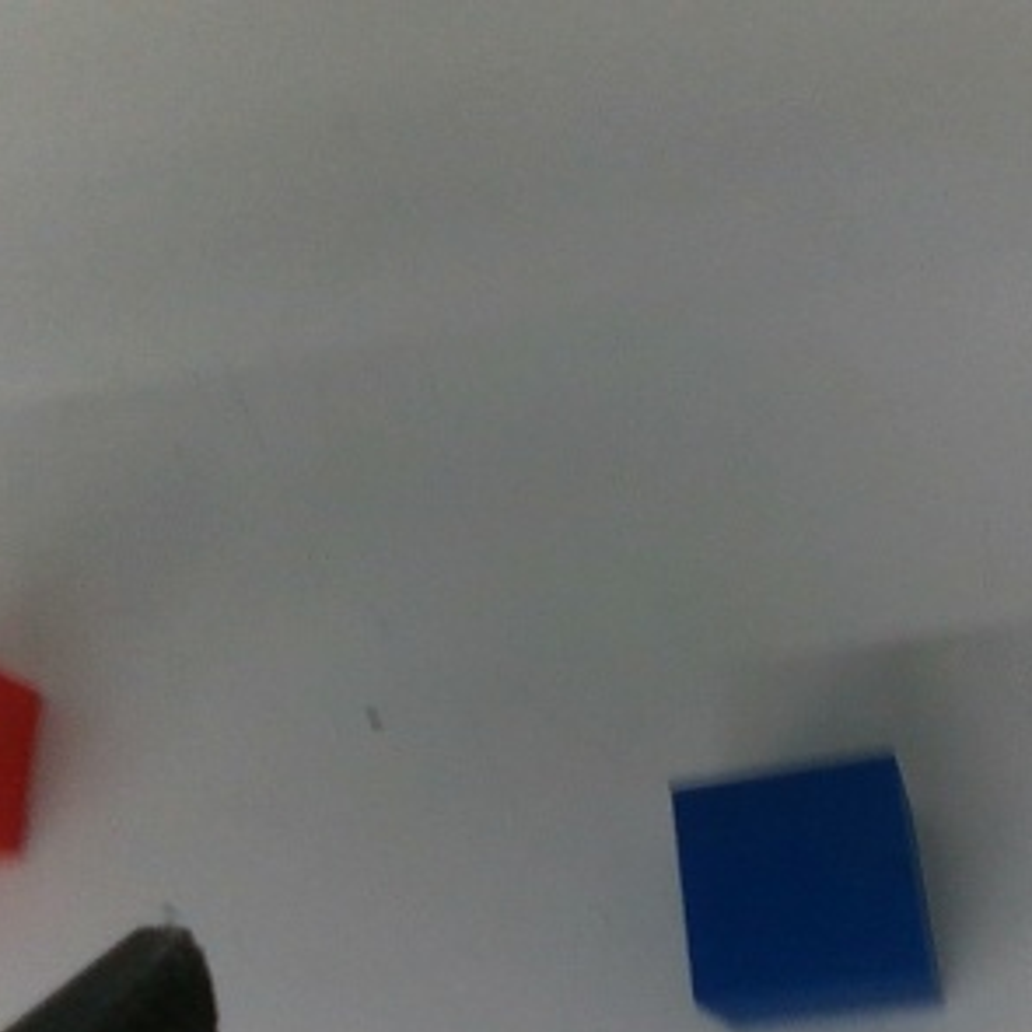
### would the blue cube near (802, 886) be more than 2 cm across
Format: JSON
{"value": true}

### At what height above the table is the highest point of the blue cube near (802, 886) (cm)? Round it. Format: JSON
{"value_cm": 7}

